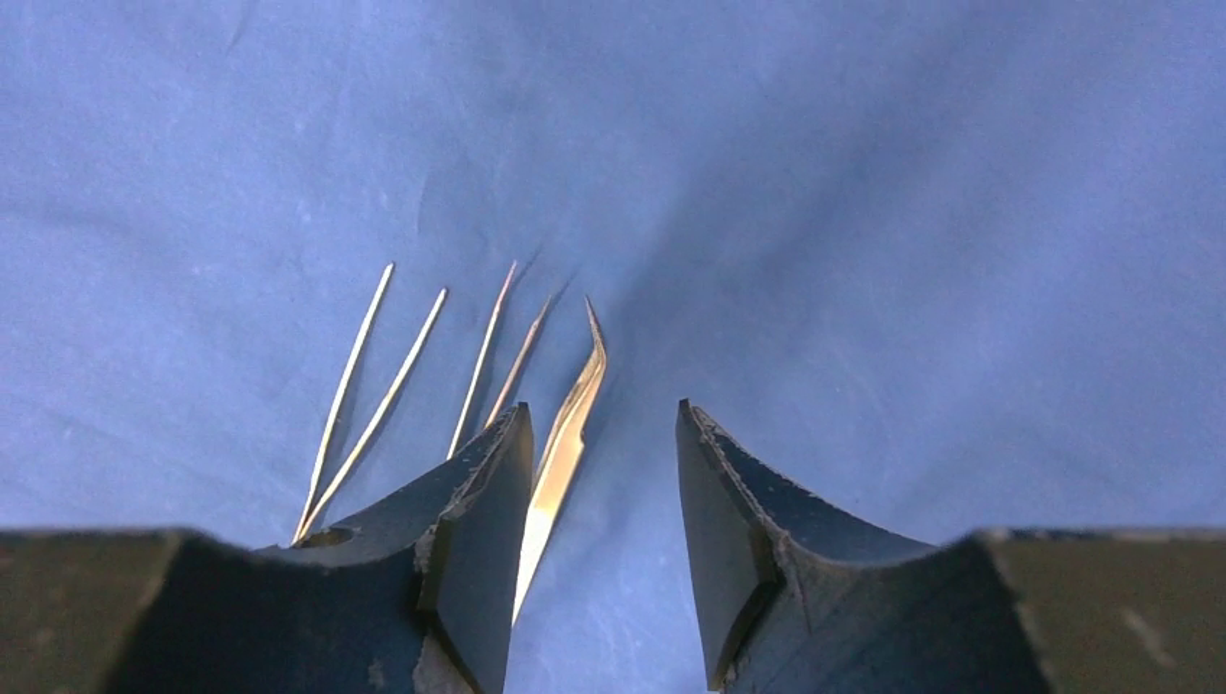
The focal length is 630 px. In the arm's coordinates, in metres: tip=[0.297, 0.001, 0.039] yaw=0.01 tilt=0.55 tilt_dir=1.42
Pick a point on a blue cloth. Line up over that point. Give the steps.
Blue cloth: at (875, 198)
Spot straight below the gripper: (594, 374)
Gap right in the picture ~ 0.074 m
Gap up in the picture ~ 0.048 m
Picture right, in the arm's axes = (cos(yaw), sin(yaw)) = (cos(0.01), sin(0.01)) = (1.000, 0.010)
Picture up, in the arm's axes = (-sin(yaw), cos(yaw)) = (-0.010, 1.000)
Move = gap right * picture right + gap up * picture up = 0.074 * (1.000, 0.010) + 0.048 * (-0.010, 1.000) = (0.074, 0.049) m
New position = tip + move = (0.297, 0.001) + (0.074, 0.049) = (0.371, 0.050) m
Length of the move = sqrt(0.074**2 + 0.049**2) = 0.089 m
Lined up before moving (within 0.02 m)? 0.089 >= 0.02, so no
